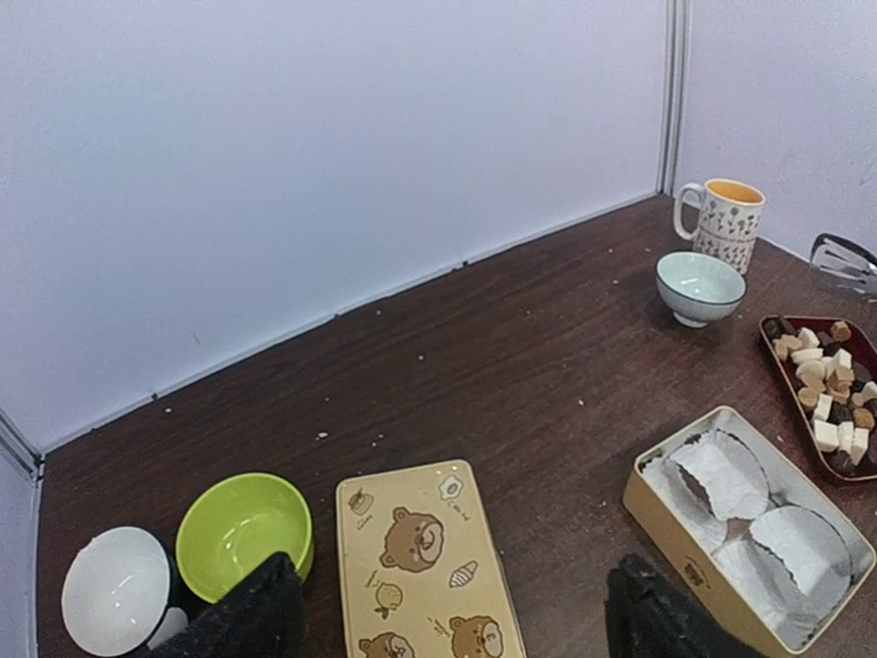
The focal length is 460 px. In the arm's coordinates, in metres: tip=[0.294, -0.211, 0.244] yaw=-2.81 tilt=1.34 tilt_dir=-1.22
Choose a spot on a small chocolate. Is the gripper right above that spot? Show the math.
Small chocolate: pixel (842, 462)
Where the gripper would land: below the image
Offset right in the image ≈ 0.330 m
Offset up in the image ≈ 0.137 m
Image right, in the arm's axes = (cos(yaw), sin(yaw)) = (cos(-2.81), sin(-2.81)) = (-0.946, -0.326)
Image up, in the arm's axes = (-sin(yaw), cos(yaw)) = (0.326, -0.946)
Move = offset right × image right + offset up × image up = 0.330 × (-0.946, -0.326) + 0.137 × (0.326, -0.946) = (-0.268, -0.237) m
Goal = tip + move = (0.294, -0.211) + (-0.268, -0.237) = (0.026, -0.448) m
Length of the move = √((-0.268)² + (-0.237)²) = 0.358 m
Lined up (within 0.02 m)? 0.358 ≥ 0.02, so no
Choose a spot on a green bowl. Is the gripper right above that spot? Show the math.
Green bowl: pixel (251, 517)
Where the gripper would land: below the image
Offset right in the image ≈ -0.192 m
Offset up in the image ≈ 0.141 m
Image right, in the arm's axes = (cos(yaw), sin(yaw)) = (cos(-2.81), sin(-2.81)) = (-0.946, -0.326)
Image up, in the arm's axes = (-sin(yaw), cos(yaw)) = (0.326, -0.946)
Move = offset right × image right + offset up × image up = -0.192 × (-0.946, -0.326) + 0.141 × (0.326, -0.946) = (0.228, -0.071) m
Goal = tip + move = (0.294, -0.211) + (0.228, -0.071) = (0.522, -0.282) m
Length of the move = √(0.228² + (-0.071)²) = 0.239 m
Lined up (within 0.02 m)? 0.239 ≥ 0.02, so no
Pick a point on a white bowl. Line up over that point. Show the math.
White bowl: pixel (117, 583)
Where the gripper would land: below the image
Offset right in the image ≈ -0.297 m
Offset up in the image ≈ 0.056 m
Image right, in the arm's axes = (cos(yaw), sin(yaw)) = (cos(-2.81), sin(-2.81)) = (-0.946, -0.326)
Image up, in the arm's axes = (-sin(yaw), cos(yaw)) = (0.326, -0.946)
Move = offset right × image right + offset up × image up = -0.297 × (-0.946, -0.326) + 0.056 × (0.326, -0.946) = (0.299, 0.044) m
Goal = tip + move = (0.294, -0.211) + (0.299, 0.044) = (0.593, -0.167) m
Length of the move = √(0.299² + 0.044²) = 0.302 m
Already lined up (within 0.02 m)? 0.302 ≥ 0.02, so no
